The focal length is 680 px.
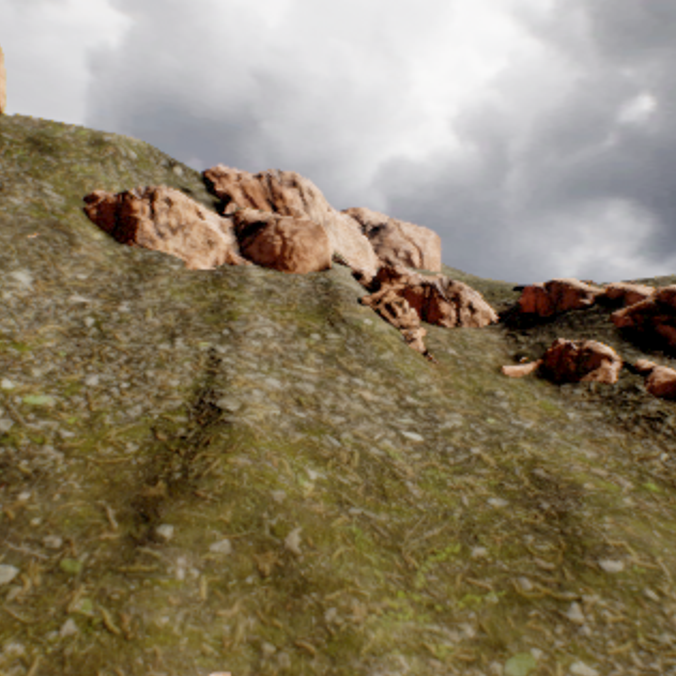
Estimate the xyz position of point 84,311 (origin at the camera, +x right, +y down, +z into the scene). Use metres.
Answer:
(-19.03, -2.13, 52.57)

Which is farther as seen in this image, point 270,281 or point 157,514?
point 270,281

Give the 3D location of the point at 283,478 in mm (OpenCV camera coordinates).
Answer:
(-2766, 7218, 36327)

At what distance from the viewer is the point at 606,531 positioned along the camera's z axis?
116ft

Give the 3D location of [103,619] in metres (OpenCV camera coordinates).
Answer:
(-8.79, 10.56, 27.00)

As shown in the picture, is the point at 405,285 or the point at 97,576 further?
the point at 405,285

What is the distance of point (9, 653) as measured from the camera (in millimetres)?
25443

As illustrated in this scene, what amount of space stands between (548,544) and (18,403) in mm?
30486

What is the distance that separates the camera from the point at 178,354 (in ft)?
159

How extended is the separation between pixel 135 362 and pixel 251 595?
74.0ft

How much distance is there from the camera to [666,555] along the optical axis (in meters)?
33.5

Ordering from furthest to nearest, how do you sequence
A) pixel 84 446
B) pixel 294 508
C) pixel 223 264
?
1. pixel 223 264
2. pixel 84 446
3. pixel 294 508

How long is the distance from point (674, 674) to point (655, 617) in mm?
3165

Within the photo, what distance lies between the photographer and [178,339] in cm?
5051

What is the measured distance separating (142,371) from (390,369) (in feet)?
59.5

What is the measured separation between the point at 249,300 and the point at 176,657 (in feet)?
118

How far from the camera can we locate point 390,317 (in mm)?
60500

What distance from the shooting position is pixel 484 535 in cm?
3487

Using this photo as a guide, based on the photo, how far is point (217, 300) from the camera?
57.9 metres

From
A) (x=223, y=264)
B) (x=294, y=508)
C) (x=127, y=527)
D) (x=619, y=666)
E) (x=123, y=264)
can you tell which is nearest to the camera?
(x=619, y=666)

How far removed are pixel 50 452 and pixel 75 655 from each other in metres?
14.3

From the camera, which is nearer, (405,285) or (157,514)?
(157,514)

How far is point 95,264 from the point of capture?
6004 centimetres
